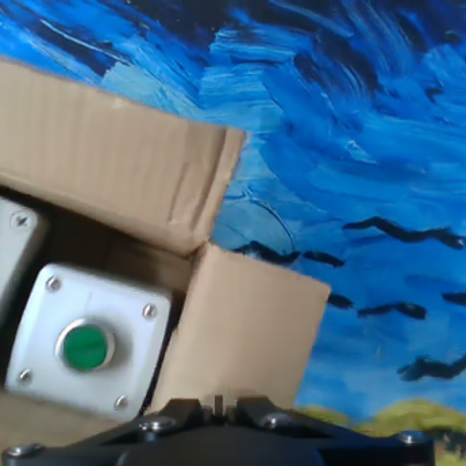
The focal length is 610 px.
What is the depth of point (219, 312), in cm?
26.7
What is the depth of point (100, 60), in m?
0.411
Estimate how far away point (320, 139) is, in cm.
42.1
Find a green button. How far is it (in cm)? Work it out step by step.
Location: (85, 343)
Opposite edges: (62, 348), (108, 348)
Span in the image = 108 - 62 = 46 px
Actual span ≈ 2.4 cm
Distance from the camera = focal length · actual span / span in the image = 610 · 2.4 / 46 = 31.8 cm
